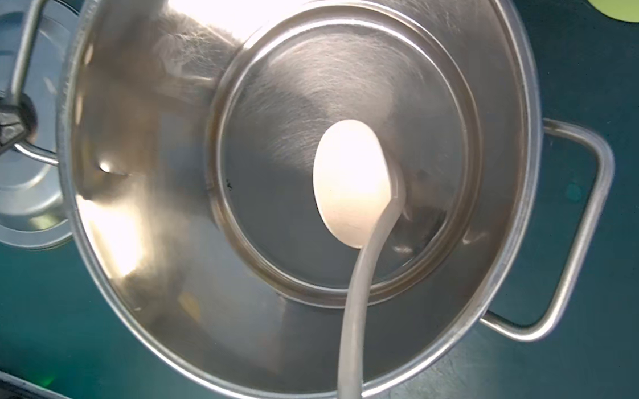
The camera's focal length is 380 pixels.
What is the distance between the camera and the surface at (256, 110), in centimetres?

approx. 38.3 centimetres

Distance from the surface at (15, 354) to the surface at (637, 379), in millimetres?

approx. 654 millimetres

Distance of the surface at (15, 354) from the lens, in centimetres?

approx. 46.7 centimetres

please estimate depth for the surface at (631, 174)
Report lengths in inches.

approx. 12.1 inches

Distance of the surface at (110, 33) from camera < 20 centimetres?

nope

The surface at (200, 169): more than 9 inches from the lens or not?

yep

